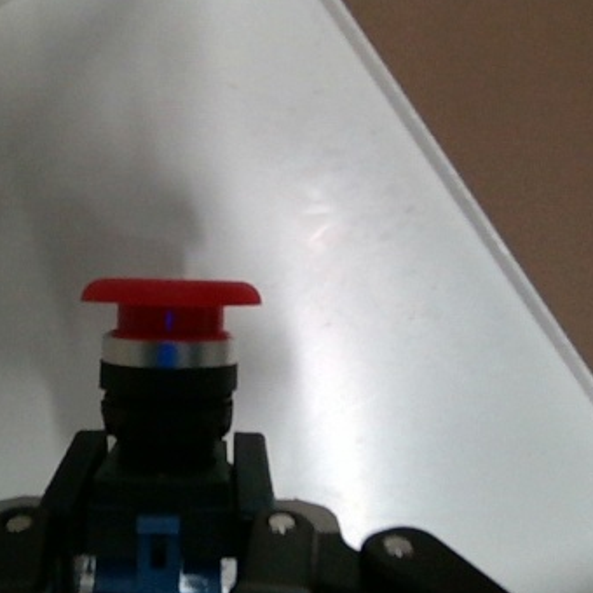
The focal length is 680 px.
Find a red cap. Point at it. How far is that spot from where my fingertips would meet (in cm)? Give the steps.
Where the fingertips would meet: at (172, 475), depth: about 16.4 cm
Red cap: at (161, 309), depth: about 13.7 cm
Ahead = object depth - fingertip depth = 13.7 - 16.4 = -2.7 cm
Right of the fingertips: about 0.0 cm
Down from the fingertips: about -4.4 cm
Total distance = sqrt(ahead^2 + right^2 + down^2) = sqrt((-2.7)^2 + 0.0^2 + (-4.4)^2) = 5.2 cm
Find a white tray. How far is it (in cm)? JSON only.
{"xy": [79, 65], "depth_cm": 19.7}
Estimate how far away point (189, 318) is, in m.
0.137
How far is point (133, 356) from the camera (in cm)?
13.2
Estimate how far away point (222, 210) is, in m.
0.199
